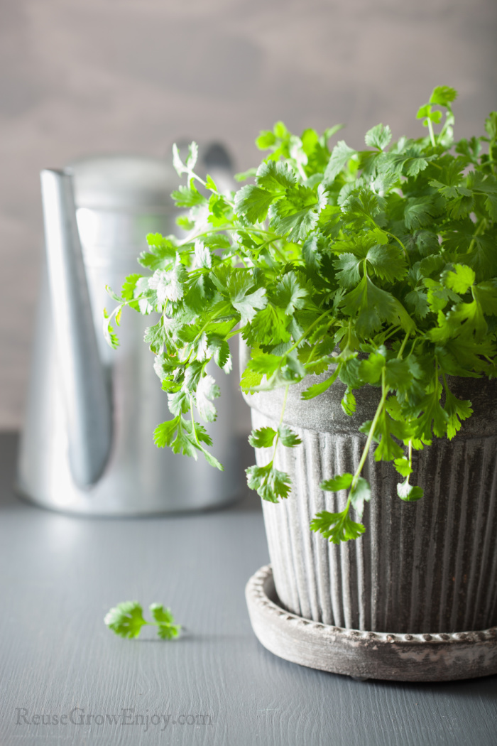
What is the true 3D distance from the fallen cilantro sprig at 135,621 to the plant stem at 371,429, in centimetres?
21.0
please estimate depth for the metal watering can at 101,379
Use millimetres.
744
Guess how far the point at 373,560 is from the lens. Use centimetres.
51.9
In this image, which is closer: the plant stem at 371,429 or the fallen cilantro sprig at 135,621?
plant stem
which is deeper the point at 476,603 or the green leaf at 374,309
point at 476,603
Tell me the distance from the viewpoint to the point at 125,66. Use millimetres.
974
